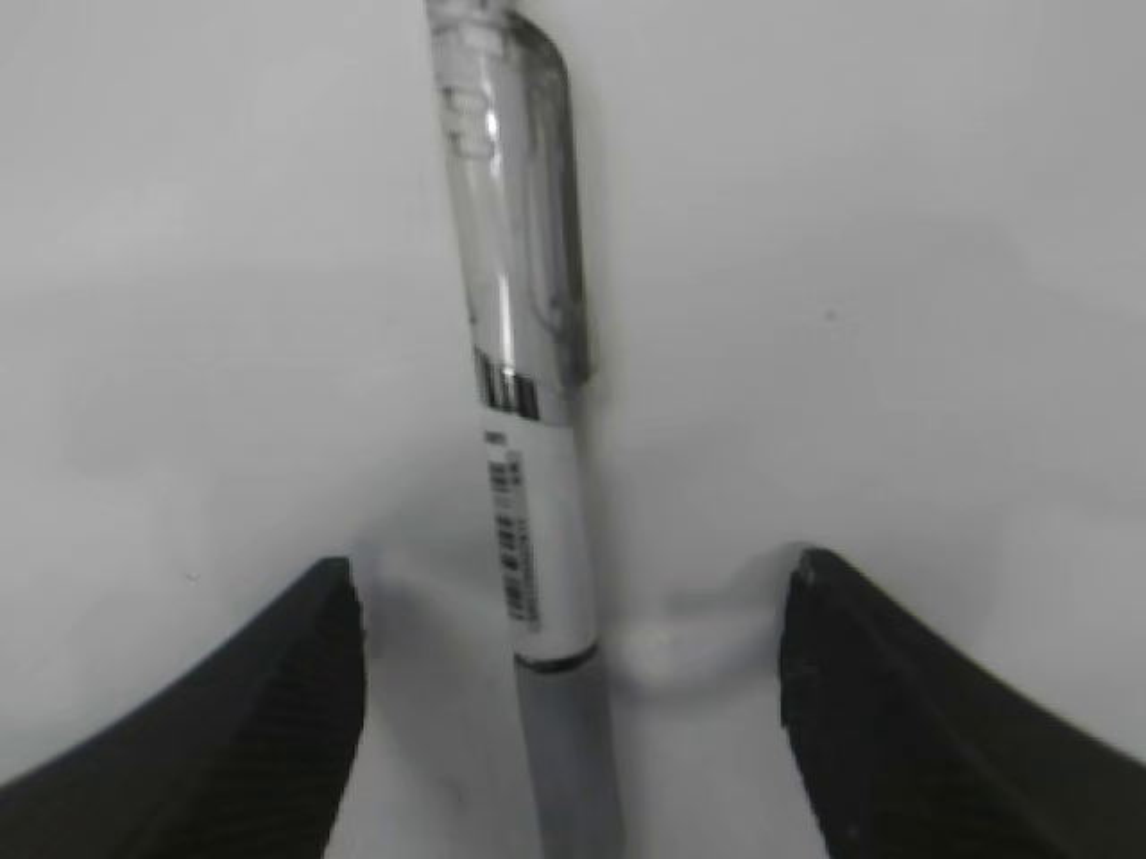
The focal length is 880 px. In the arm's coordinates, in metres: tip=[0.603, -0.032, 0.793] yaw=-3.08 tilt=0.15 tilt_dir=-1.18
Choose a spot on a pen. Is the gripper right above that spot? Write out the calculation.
Pen: at (529, 450)
Going straight down, the gripper lands at: (568, 580)
Gap right in the image ≈ -0.005 m
Gap up in the image ≈ 0.020 m
Image right, in the arm's axes = (cos(yaw), sin(yaw)) = (cos(-3.08), sin(-3.08)) = (-0.998, -0.062)
Image up, in the arm's axes = (-sin(yaw), cos(yaw)) = (0.062, -0.998)
Move = gap right · image right + gap up · image up = -0.005 · (-0.998, -0.062) + 0.020 · (0.062, -0.998) = (0.006, -0.020) m
New position = tip + move = (0.603, -0.032) + (0.006, -0.020) = (0.609, -0.052) m
Distance to move = √(0.006² + (-0.020)²) = 0.021 m
Lined up (within 0.02 m)? 0.021 ≥ 0.02, so no
